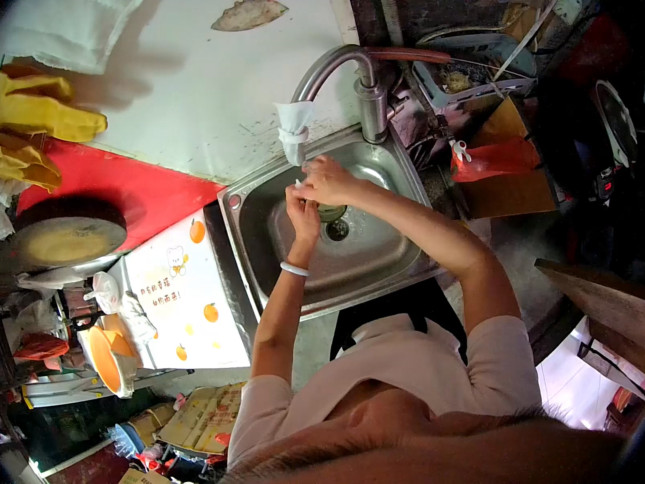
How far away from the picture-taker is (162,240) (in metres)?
0.702

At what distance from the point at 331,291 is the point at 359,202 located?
44.7 centimetres

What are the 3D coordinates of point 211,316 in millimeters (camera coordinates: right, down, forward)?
(-328, 225, 665)

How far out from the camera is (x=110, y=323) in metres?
0.813

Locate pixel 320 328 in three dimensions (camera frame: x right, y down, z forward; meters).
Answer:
(-0.008, 0.492, 1.357)

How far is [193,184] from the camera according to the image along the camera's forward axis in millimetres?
541

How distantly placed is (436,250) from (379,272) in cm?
39.8

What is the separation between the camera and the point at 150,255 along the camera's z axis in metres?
0.722

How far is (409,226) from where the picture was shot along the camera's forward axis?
0.329m

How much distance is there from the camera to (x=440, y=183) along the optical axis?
1204mm

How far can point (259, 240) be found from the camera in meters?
0.751

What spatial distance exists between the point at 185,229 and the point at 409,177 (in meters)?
0.644

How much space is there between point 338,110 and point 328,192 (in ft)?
0.673

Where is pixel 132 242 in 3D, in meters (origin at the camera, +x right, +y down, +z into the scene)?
(-0.672, 0.002, 0.690)

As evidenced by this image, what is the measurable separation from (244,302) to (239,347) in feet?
0.455

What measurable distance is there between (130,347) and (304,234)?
94.4 centimetres

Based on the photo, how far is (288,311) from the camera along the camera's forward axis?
1.394 feet

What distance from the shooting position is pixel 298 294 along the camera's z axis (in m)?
0.441
